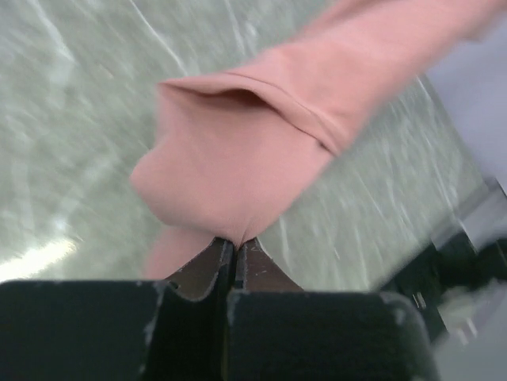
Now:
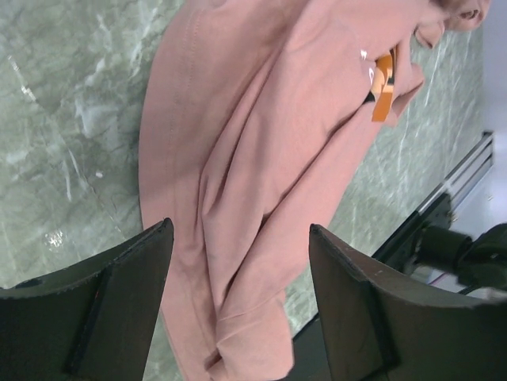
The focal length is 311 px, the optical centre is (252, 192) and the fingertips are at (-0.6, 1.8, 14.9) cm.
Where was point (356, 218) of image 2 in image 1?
[361, 240]
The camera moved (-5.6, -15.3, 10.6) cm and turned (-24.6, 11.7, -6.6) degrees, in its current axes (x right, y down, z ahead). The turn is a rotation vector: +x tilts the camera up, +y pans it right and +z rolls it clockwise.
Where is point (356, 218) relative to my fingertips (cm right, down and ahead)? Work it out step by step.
In image 1: (361, 240)
Lens distortion: small
Without the rotation = (361, 240) rotated by (24.6, -11.7, 6.6) degrees = (296, 113)
Shift in y = 113 - 218 = -105 px
Pixels from centre = 113 - 192 = -79 px
Depth = (focal length * move down - pixels from centre * move ahead) / shift = (311 * (-15.3) - (-79) * 10.6) / (-105) = (-4758.3 - (-837.4)) / (-105) = -3920.9 / (-105) = 37.3 cm
Right of the camera = (x - centre x) * depth / focal length = (356 - 252) * 37.3 / 311 = 12.5 cm
Down from the camera = (y - centre y) * depth / focal length = (218 - 192) * 37.3 / 311 = 3.1 cm
From the fingertips = (right, down, depth) - fingertips = (12.5, 3.1, 37.3) - (-0.6, 1.8, 14.9) = (13.1, 1.3, 22.4) cm
If I closed now, would that point be between the fingertips? no
